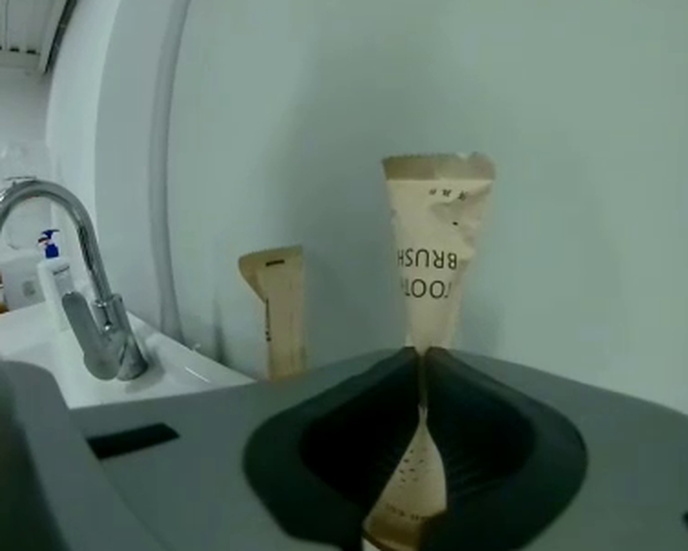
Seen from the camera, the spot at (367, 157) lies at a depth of 304 mm.
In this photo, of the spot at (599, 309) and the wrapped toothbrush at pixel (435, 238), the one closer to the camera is the wrapped toothbrush at pixel (435, 238).
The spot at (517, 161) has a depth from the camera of 216 mm.
